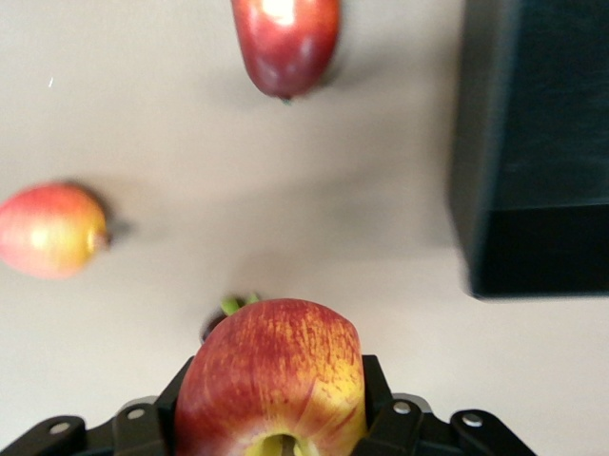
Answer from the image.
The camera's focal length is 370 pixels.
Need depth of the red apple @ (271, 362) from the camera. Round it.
0.11 meters.
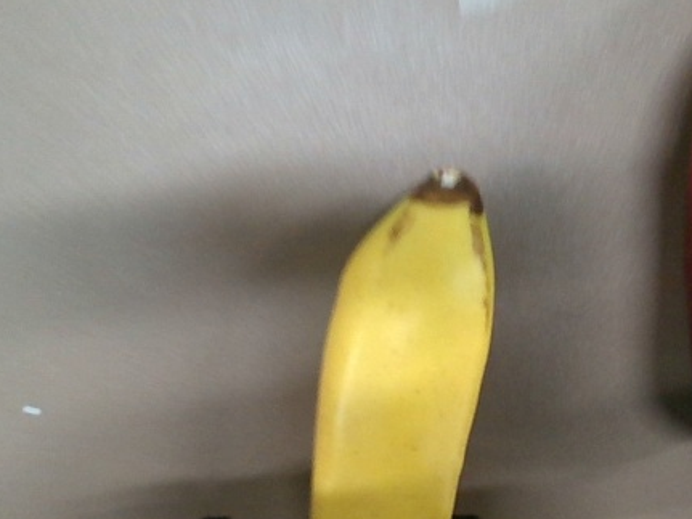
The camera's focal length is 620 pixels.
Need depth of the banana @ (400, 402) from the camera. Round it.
0.12 meters.
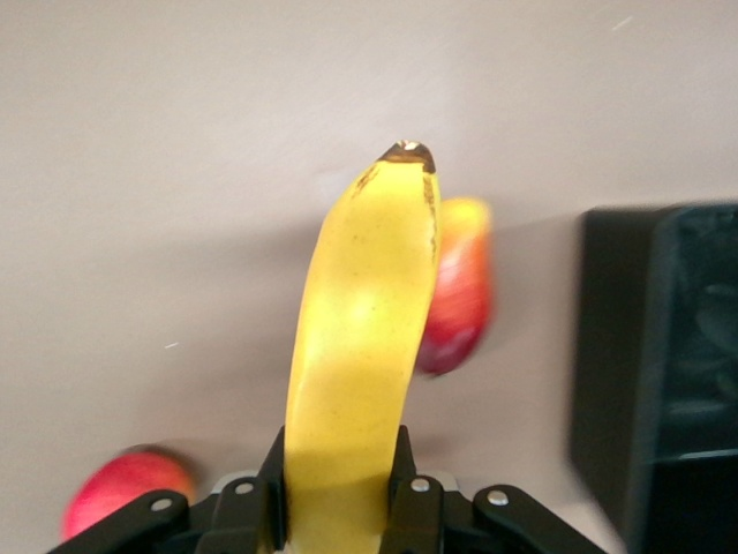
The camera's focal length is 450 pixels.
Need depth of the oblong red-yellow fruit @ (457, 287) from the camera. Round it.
0.28 meters.
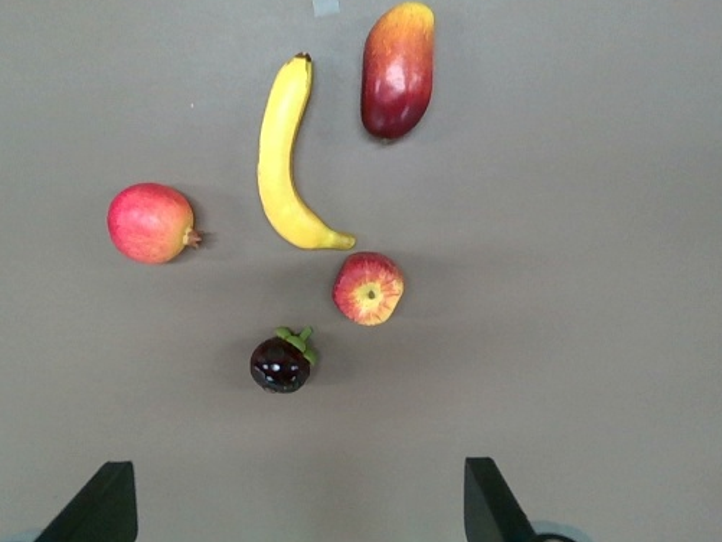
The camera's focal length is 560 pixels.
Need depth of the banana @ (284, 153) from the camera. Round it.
0.52 meters.
